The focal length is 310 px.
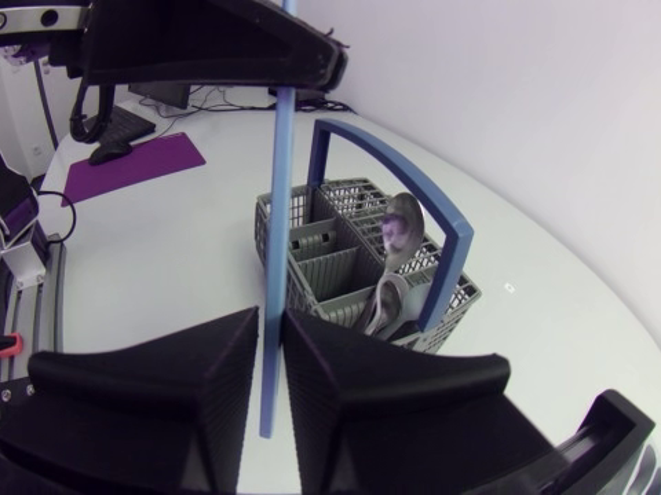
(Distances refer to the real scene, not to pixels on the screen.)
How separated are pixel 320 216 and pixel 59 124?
2.782m

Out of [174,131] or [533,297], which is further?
[174,131]

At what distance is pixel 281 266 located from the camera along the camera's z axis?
0.097 meters

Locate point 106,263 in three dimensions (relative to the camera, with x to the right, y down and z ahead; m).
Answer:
(-0.338, 0.029, 0.389)

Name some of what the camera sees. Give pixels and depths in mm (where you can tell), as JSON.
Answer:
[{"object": "basket", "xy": [327, 255]}, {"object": "blue arched handle", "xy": [450, 248], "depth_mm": 188}, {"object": "blue utensil", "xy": [280, 206], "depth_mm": 92}]

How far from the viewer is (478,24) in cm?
53.4

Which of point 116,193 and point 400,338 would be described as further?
point 116,193

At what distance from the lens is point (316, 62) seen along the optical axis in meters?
0.062

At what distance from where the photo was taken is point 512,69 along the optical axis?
52.8 cm

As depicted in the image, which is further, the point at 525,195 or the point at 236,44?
the point at 525,195

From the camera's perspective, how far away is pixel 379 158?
23.6 centimetres

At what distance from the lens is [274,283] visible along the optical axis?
97 millimetres

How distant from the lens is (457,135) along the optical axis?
731mm

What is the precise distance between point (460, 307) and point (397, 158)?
0.441ft

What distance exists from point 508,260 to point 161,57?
0.572 m

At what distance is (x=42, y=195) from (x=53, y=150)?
2.249 meters

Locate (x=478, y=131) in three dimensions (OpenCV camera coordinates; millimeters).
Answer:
(377, -275, 676)

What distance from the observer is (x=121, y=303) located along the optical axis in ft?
1.126
